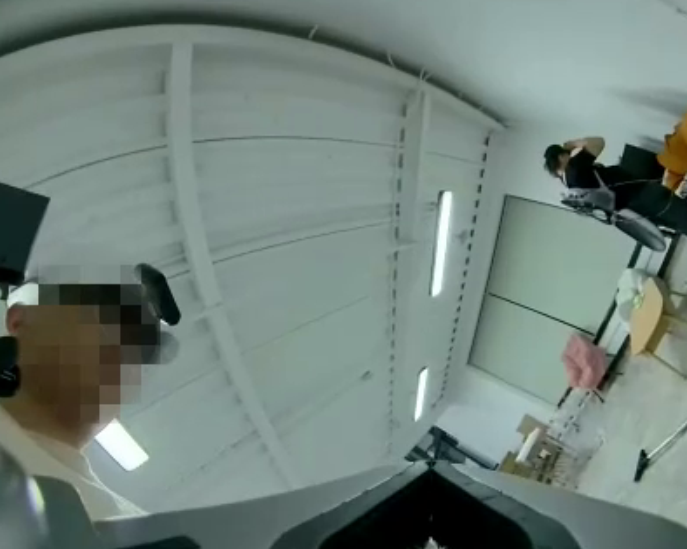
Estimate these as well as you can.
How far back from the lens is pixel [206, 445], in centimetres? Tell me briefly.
Along the camera's viewing axis, pixel [206, 445] is 187.4 centimetres out.

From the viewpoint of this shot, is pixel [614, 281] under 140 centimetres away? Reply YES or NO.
NO.

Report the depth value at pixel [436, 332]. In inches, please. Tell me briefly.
Pixel [436, 332] lies at roughly 161.7 inches from the camera.

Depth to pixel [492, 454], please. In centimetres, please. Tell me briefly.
Measured from the camera, pixel [492, 454] is 462.4 centimetres away.

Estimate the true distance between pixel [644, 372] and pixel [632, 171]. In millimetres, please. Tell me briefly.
As the crow flies, pixel [644, 372] to pixel [632, 171] is 2076 millimetres.

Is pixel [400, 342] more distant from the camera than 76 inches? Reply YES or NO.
YES.

